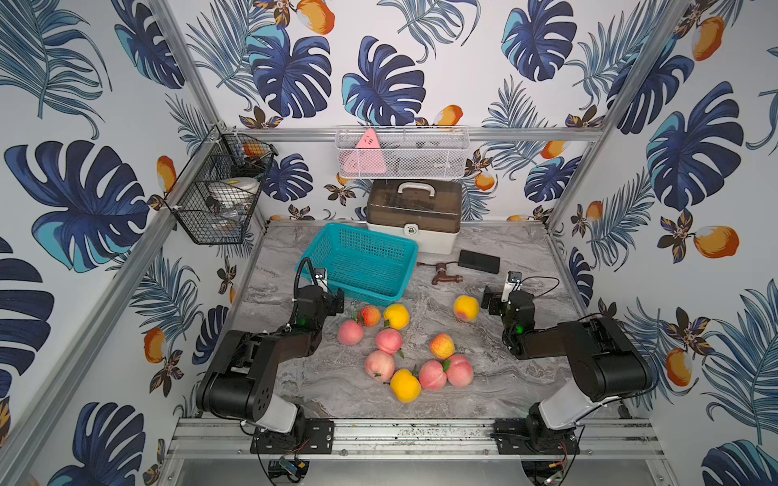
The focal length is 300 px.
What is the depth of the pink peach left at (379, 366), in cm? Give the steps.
Opposite edges: (379, 350), (379, 382)
True size ≈ 8.6 cm
Size in pixels = 382 − 350 = 32 px
Depth = focal length × true size / size in pixels = 300 × 8.6 / 32 = 80.6 cm
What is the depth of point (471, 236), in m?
1.203
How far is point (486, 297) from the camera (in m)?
0.900
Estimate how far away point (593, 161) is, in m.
1.002
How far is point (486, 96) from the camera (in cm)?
88.6
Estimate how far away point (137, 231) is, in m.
0.655
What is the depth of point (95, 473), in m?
0.555
